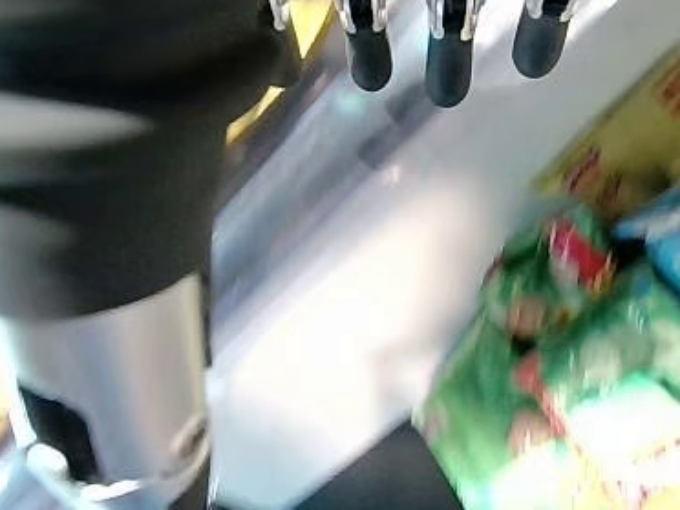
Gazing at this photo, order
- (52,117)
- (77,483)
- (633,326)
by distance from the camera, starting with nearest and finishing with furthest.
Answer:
(52,117)
(77,483)
(633,326)

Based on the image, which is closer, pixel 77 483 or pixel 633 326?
pixel 77 483

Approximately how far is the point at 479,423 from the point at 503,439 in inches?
1.01

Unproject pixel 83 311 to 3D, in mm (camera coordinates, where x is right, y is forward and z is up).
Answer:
(-28, 64, -6)

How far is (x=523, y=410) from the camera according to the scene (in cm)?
46.6

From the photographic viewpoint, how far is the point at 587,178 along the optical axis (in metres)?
0.479

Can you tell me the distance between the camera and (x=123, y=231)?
0.061 m

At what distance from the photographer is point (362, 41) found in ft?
0.543

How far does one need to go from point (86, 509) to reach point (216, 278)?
15.6 centimetres

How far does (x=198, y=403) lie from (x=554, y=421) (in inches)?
16.20

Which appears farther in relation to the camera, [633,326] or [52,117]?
[633,326]

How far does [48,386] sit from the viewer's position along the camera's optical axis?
0.228ft

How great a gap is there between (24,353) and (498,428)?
0.486 m

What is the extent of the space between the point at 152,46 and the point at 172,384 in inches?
1.65

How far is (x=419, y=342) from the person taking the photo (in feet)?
2.031

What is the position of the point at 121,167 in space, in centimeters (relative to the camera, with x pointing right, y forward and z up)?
(-2.1, 5.6, 0.9)

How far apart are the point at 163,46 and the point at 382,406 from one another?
2.133ft

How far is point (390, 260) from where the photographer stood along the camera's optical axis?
22.82 inches

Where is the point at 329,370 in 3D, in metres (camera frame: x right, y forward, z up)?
(-0.010, 0.659, -0.128)

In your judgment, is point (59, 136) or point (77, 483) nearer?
point (59, 136)

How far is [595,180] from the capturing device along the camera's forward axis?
1.563 feet

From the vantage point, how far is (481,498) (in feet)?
1.655

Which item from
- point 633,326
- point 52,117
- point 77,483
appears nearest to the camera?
point 52,117
